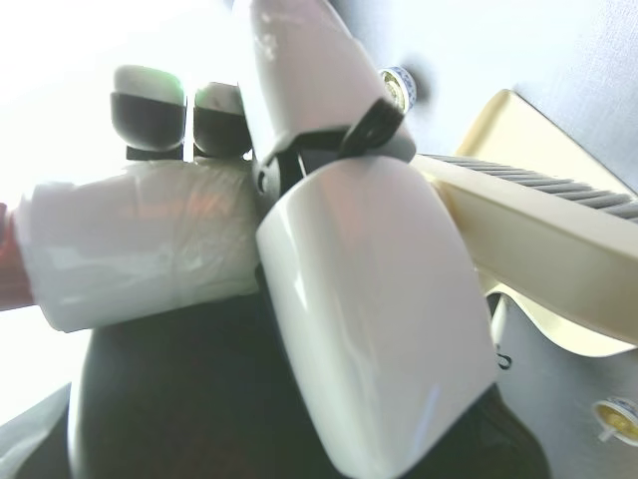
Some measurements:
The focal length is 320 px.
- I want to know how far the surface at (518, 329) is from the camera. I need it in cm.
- Its depth is about 32.4 cm.
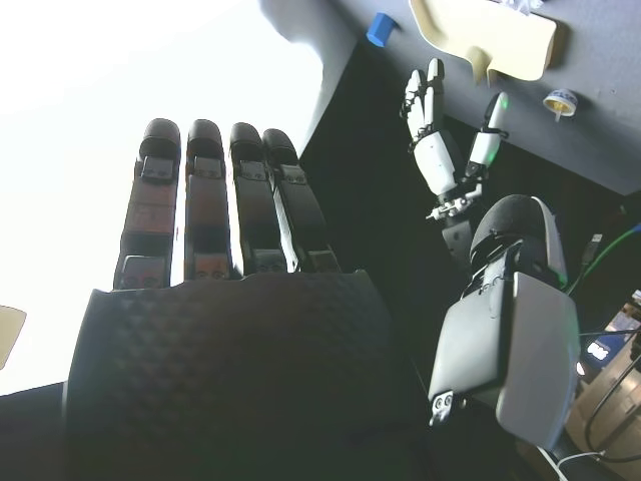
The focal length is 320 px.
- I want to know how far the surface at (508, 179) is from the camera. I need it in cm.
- Its depth is about 77.1 cm.
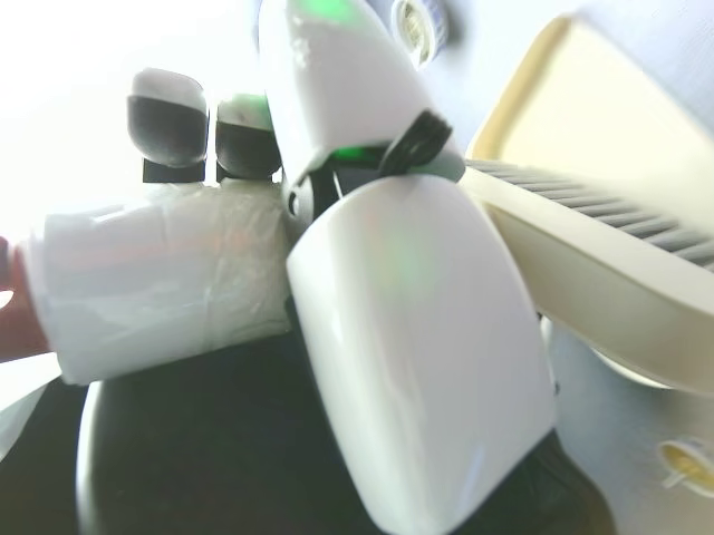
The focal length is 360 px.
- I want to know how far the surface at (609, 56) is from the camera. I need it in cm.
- Its depth is about 13.9 cm.
